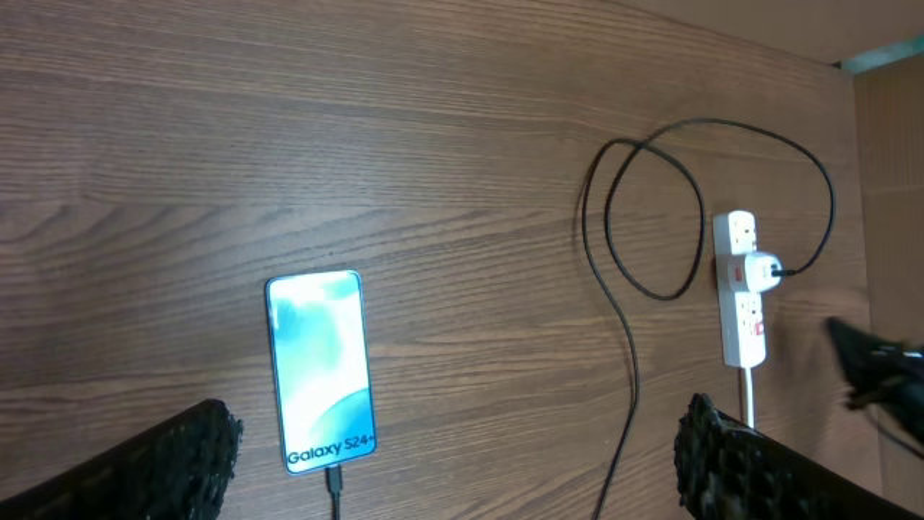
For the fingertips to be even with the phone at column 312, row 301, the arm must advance 25.8 cm.
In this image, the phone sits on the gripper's left.
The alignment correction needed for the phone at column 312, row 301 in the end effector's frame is 12.3 cm to the left and 12.6 cm down.
